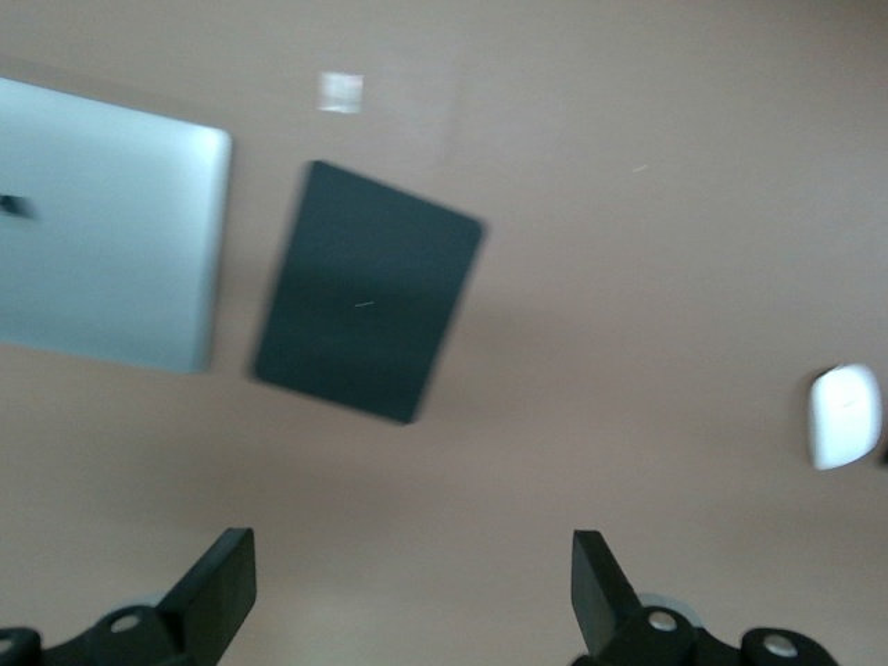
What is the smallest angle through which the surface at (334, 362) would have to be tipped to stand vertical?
90 deg
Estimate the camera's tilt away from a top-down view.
16 deg
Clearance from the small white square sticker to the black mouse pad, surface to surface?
4.0 centimeters
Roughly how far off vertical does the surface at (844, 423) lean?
89 deg
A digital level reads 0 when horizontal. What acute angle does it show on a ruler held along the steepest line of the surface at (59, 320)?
2 deg
